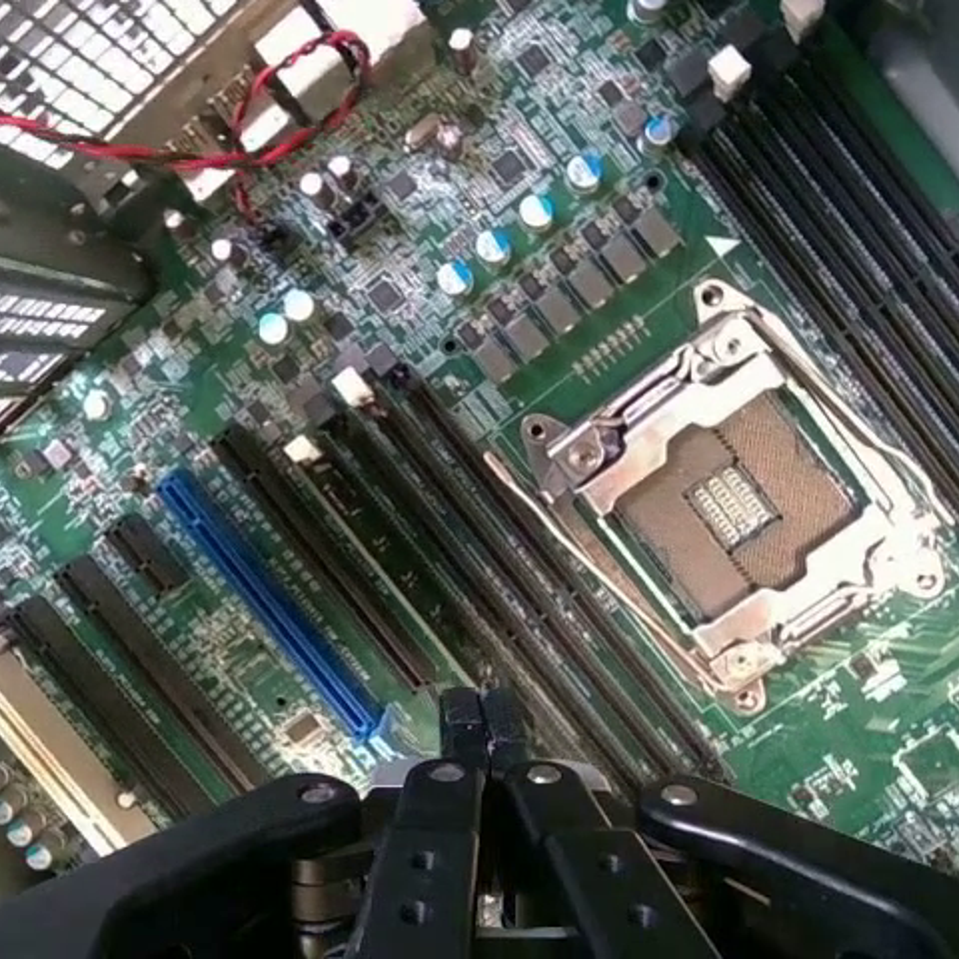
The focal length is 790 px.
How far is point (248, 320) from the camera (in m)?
0.217
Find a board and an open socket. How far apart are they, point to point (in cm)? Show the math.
Board: at (440, 258), depth: about 20.9 cm
Open socket: at (740, 500), depth: about 20.8 cm
Gap across the image: about 10.2 cm
Depth gap = 20.9 - 20.8 = 0.1 cm
Distance = sqrt(gap across the image^2 + depth gap^2) = sqrt(10.2^2 + 0.1^2) = 10.2 cm
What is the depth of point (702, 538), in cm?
20.9
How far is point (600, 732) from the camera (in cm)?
21.8
